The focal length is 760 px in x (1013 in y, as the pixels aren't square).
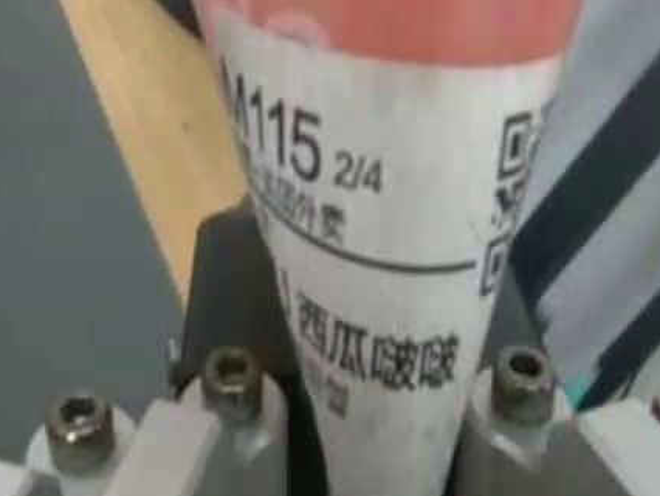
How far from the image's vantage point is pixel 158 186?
0.462m

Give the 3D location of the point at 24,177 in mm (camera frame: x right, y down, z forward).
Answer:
(-163, -28, 387)

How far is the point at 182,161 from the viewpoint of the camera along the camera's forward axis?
1.626 feet

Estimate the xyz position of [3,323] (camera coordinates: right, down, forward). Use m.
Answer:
(-0.145, 0.025, 0.323)

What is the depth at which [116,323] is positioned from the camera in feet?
1.207

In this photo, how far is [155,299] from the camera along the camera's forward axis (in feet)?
1.297

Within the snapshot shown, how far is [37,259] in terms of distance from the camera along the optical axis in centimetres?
35.8

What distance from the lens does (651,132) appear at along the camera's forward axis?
0.682 metres

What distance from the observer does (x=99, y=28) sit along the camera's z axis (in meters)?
0.534

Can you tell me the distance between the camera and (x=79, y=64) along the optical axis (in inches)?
19.23

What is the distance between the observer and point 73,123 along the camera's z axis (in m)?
0.444
